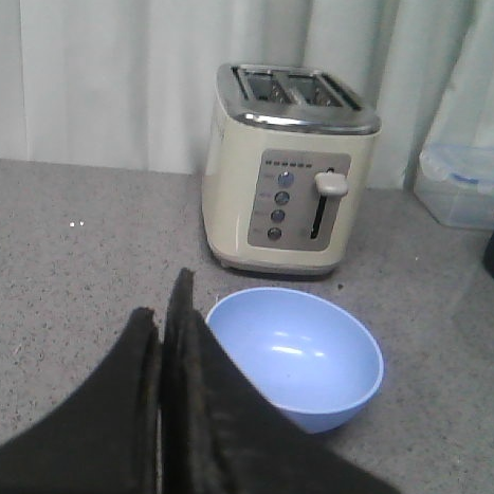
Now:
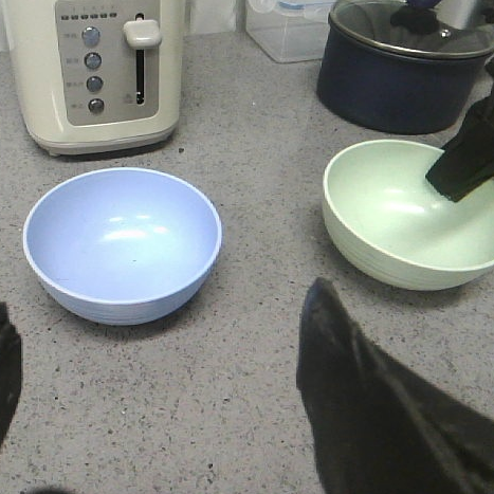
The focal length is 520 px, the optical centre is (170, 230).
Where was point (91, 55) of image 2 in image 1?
[281, 193]
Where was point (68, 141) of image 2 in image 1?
[241, 257]
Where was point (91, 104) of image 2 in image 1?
[270, 231]
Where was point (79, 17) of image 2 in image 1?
[280, 163]
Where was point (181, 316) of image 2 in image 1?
[328, 439]
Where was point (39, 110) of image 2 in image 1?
[225, 227]
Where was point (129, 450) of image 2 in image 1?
out of view
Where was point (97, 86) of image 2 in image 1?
[280, 218]
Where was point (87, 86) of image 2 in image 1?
[271, 216]
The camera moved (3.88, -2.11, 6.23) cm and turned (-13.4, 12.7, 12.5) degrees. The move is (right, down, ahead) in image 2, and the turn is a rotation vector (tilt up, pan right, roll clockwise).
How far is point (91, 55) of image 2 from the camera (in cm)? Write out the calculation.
In image 1: (281, 193)
Lens distortion: small
With the camera's turn undone = (281, 193) rotated by (13.4, -12.7, -12.5) degrees = (143, 57)
Disparity in x = 143 - 91 = 52 px
Pixels from centre = 143 - 170 = -27 px
Depth = (focal length * move right - pixels from centre * move ahead) / disparity = (520 * 3.88 - (-27) * 6.23) / 52 = (2017.6 - (-168.21)) / 52 = 2185.81 / 52 = 42.0 cm
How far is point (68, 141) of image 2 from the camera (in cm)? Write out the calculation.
In image 1: (241, 257)
Lens distortion: small
With the camera's turn undone = (241, 257) rotated by (13.4, -12.7, -12.5) degrees = (117, 131)
Disparity in x = 117 - 68 = 49 px
Pixels from centre = 117 - 170 = -53 px
Depth = (focal length * move right - pixels from centre * move ahead) / disparity = (520 * 3.88 - (-53) * 6.23) / 49 = (2017.6 - (-330.19)) / 49 = 2347.79 / 49 = 47.9 cm
